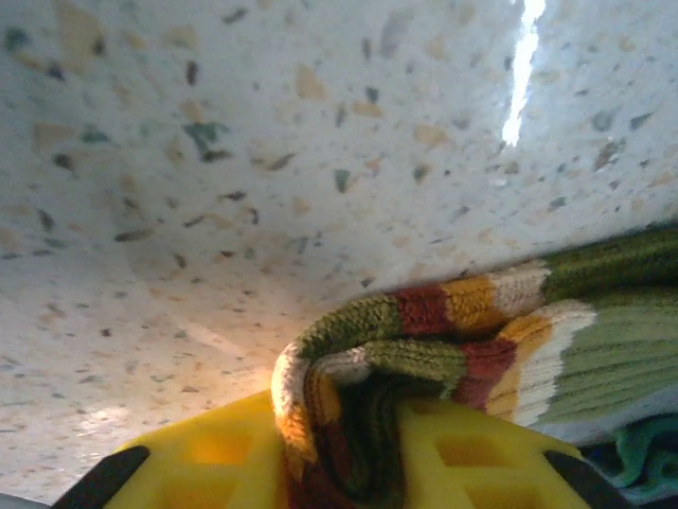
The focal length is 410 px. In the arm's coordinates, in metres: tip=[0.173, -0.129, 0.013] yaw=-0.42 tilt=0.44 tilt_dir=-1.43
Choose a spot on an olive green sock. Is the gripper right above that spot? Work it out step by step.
Olive green sock: at (456, 318)
Spot straight below the gripper: (338, 381)
Offset right in the picture ~ 0.022 m
Offset up in the picture ~ 0.027 m
Picture right, in the arm's axes = (cos(yaw), sin(yaw)) = (cos(-0.42), sin(-0.42)) = (0.913, -0.408)
Picture up, in the arm's axes = (-sin(yaw), cos(yaw)) = (0.408, 0.913)
Move = offset right * picture right + offset up * picture up = 0.022 * (0.913, -0.408) + 0.027 * (0.408, 0.913) = (0.031, 0.016) m
Goal = tip + move = (0.173, -0.129) + (0.031, 0.016) = (0.204, -0.113) m
Distance to move = sqrt(0.031**2 + 0.016**2) = 0.035 m
Lined up (within 0.02 m)? 0.035 >= 0.02, so no
